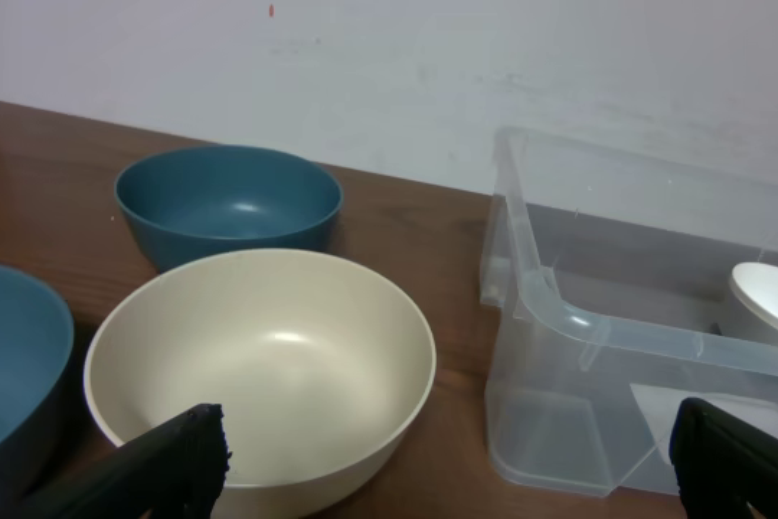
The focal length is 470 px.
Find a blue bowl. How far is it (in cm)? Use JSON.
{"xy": [213, 199], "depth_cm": 43.2}
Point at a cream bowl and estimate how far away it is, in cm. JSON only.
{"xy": [271, 332], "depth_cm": 31.7}
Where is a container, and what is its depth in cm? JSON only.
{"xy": [624, 229], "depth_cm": 45.3}
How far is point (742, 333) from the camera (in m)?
0.39
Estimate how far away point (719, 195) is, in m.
0.43
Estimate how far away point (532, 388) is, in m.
0.23
